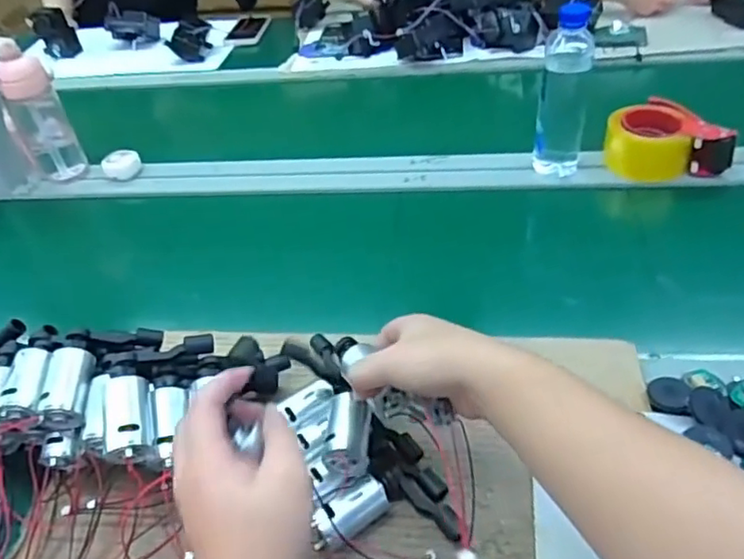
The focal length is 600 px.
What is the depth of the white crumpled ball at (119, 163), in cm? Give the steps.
Edge pixels: (100, 165), (142, 165)
Real size: about 6.5 cm
Size in pixels = 142 - 100 = 42 px
Depth = focal length * real size / size in pixels = 600 * 6.5 / 42 = 92.9 cm
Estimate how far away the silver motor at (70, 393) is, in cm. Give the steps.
Edge pixels: (74, 346), (55, 430)
Real size: about 7.1 cm
Size in pixels = sqrt((74 - 55)^2 + (430 - 346)^2) = 86 px
Depth = focal length * real size / size in pixels = 600 * 7.1 / 86 = 49.5 cm
